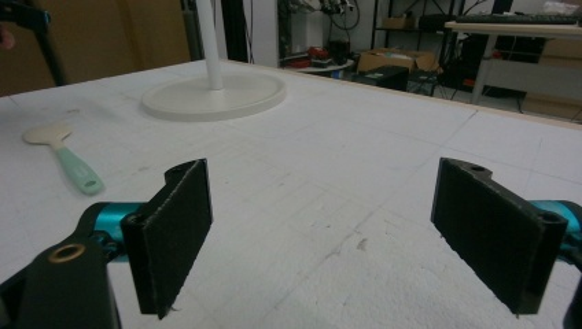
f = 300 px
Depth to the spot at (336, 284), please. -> 156 mm
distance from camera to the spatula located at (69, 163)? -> 273 mm
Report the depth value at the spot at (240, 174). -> 252 mm
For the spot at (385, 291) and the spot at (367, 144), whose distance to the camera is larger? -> The spot at (367, 144)
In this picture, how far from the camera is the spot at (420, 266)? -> 165 mm
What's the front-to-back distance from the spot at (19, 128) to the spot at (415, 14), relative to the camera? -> 2388 mm
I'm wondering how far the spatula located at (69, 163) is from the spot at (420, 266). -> 302 mm
